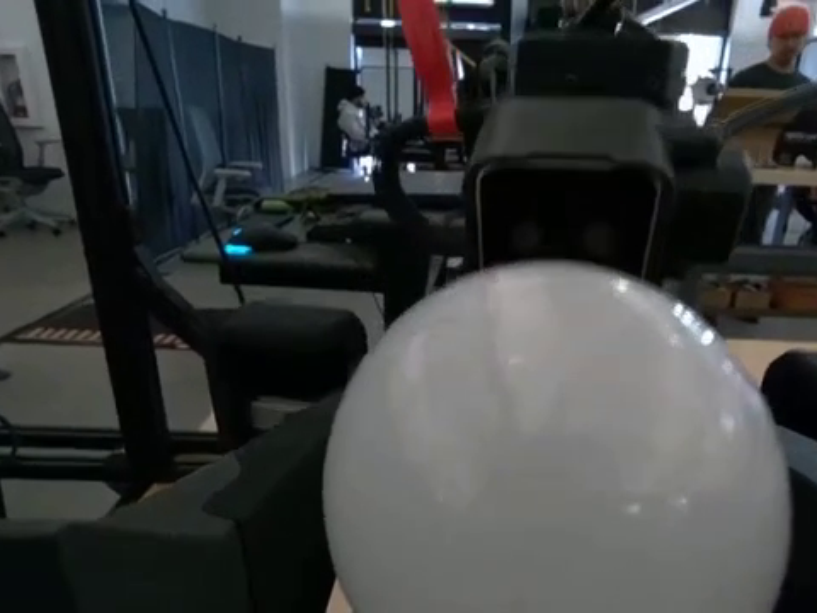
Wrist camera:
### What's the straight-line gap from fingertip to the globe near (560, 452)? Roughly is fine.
roughly 5cm

